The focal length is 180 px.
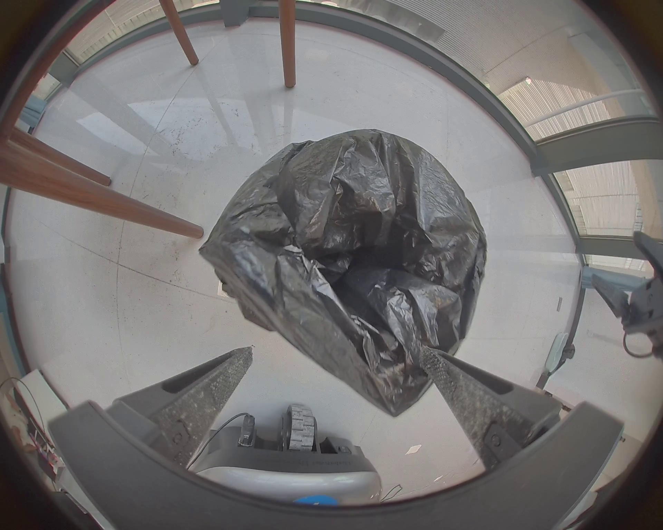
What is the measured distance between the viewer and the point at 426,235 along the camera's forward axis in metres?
0.144

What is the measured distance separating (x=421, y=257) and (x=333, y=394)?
0.470 metres

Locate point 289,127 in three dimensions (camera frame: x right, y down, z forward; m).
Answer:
(-0.098, -0.330, 0.361)

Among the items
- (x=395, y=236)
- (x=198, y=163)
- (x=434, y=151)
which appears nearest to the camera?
(x=395, y=236)

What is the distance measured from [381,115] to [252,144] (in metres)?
0.358

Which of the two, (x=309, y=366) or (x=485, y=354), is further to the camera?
(x=485, y=354)

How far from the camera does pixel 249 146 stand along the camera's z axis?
0.347m

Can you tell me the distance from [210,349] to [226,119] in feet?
1.838

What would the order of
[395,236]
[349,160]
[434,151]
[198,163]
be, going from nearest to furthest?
[349,160]
[395,236]
[198,163]
[434,151]

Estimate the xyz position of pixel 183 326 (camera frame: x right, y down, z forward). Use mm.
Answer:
(-355, 147, 345)

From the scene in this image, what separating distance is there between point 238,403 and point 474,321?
81.9cm

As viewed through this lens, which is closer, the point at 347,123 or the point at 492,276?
the point at 347,123

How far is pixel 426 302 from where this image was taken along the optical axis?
5.64 inches

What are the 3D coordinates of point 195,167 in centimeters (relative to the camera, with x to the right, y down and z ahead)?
(-31.2, -22.7, 32.4)

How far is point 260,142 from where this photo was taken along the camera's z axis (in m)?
0.351

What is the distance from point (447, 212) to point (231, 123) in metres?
0.489

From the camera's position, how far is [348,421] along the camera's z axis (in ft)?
1.496

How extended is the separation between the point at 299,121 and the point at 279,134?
0.061 metres

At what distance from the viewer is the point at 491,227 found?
52.7 cm

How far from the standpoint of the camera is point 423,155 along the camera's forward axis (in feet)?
0.469

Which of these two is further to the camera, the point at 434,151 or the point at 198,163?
the point at 434,151

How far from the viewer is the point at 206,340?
1.180 feet

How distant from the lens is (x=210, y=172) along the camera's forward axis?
334mm
